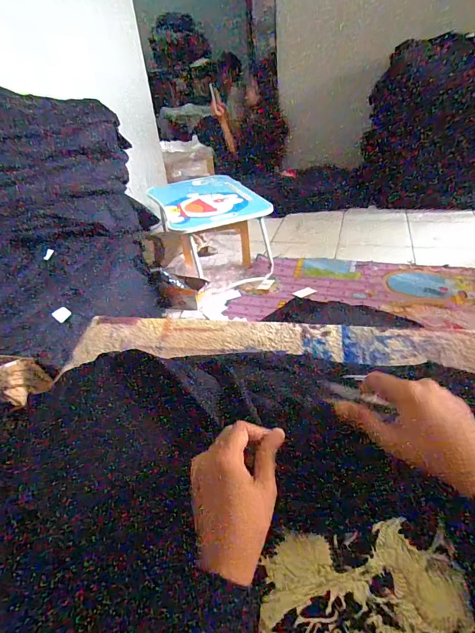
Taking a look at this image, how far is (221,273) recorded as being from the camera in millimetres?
1429

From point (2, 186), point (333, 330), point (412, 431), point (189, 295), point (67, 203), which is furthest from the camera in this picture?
point (189, 295)

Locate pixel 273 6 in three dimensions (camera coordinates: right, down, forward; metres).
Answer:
(0.179, -1.543, 1.813)

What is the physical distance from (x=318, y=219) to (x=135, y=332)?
141.4cm

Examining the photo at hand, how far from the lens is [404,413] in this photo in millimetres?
351

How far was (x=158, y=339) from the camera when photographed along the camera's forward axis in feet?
1.869

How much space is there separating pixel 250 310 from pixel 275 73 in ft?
5.101

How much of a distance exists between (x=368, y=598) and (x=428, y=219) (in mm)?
1652

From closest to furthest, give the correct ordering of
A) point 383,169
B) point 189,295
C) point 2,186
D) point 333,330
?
point 333,330 < point 2,186 < point 189,295 < point 383,169

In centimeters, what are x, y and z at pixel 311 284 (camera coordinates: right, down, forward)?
(26.7, -11.7, 132.0)

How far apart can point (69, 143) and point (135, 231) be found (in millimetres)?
282

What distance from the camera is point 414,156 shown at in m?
1.732

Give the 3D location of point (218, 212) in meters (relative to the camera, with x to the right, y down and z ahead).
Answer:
(-0.067, -0.357, 1.253)

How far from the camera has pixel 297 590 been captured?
313 mm

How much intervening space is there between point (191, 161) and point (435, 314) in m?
1.442

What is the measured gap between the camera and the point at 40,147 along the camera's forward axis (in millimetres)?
860

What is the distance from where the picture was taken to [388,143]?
176.3 cm

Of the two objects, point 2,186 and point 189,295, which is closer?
point 2,186

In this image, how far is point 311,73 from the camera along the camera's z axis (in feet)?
5.836

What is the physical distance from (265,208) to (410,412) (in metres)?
1.053

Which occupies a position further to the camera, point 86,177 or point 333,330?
point 86,177

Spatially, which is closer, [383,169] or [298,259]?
[298,259]

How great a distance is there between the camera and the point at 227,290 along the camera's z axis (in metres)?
1.318
